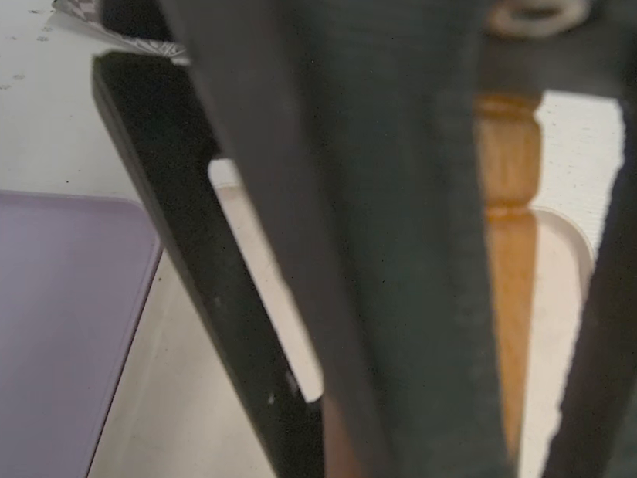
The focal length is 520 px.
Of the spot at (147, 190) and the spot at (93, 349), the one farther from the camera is the spot at (93, 349).
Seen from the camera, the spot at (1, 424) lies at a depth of 31.7 cm.
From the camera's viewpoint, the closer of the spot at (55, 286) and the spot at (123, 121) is the spot at (123, 121).
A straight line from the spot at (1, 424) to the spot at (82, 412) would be 4.5 cm long.
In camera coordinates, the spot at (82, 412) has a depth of 31.4 cm.
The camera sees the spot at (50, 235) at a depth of 36.3 cm.
